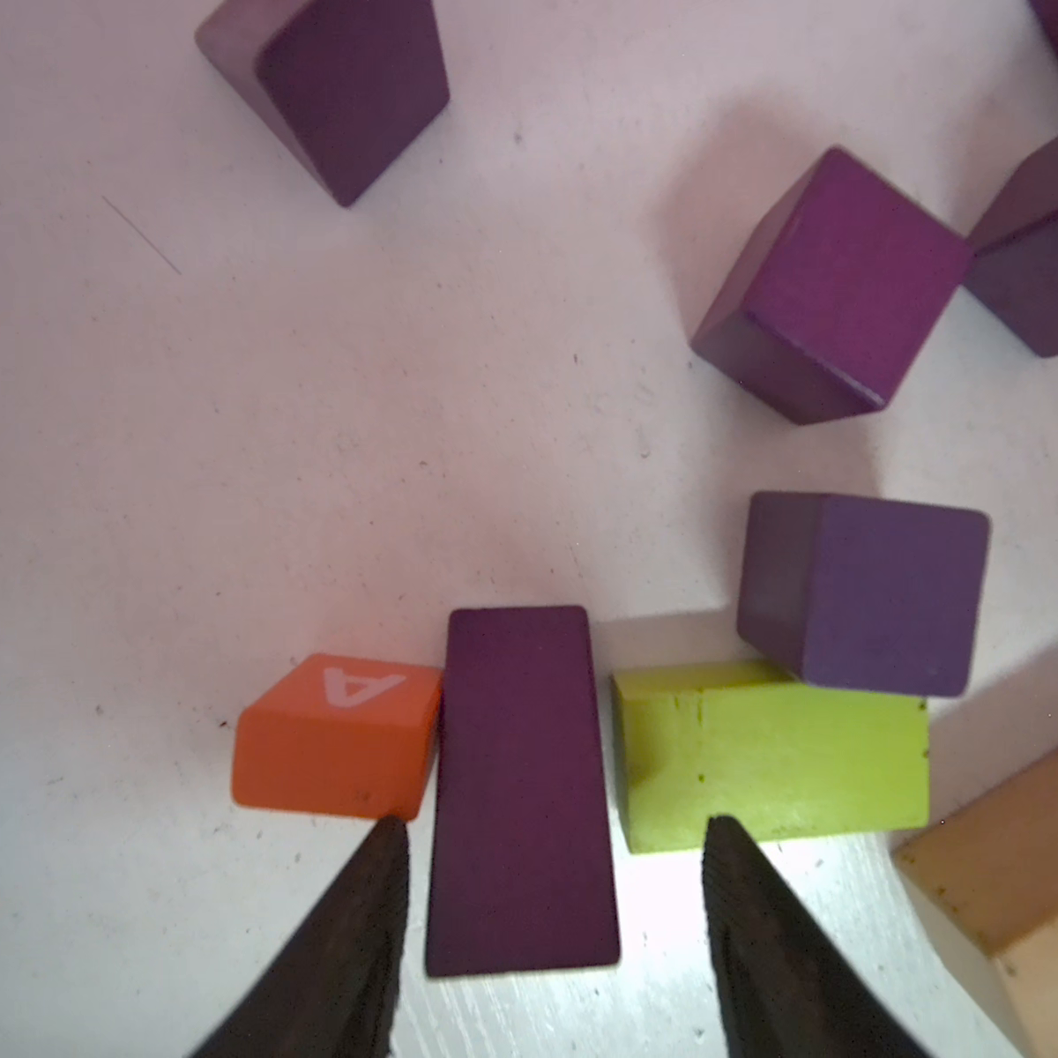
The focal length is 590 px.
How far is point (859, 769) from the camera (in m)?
0.115
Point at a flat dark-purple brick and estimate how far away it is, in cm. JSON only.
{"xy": [521, 786], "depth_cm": 10.2}
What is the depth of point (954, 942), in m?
0.120
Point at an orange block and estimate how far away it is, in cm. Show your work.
Location: (337, 741)
Opposite edges: (237, 726), (431, 746)
Size in pixels = sqrt((431 - 237)^2 + (746 - 726)^2) = 195 px
Actual size: about 3.1 cm
Distance = focal length * actual size / size in pixels = 590 * 3.1 / 195 = 9.4 cm
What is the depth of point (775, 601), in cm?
11.1
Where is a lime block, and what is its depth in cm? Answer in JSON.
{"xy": [768, 750], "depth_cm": 11.4}
